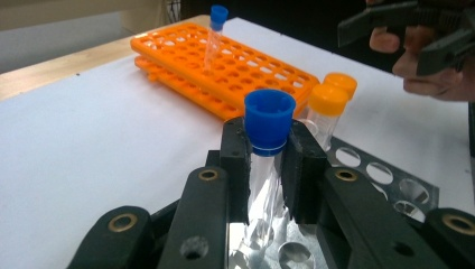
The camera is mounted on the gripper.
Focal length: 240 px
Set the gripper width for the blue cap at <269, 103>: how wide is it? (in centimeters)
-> 1.7 cm
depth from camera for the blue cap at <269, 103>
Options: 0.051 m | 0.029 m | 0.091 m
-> 0.091 m
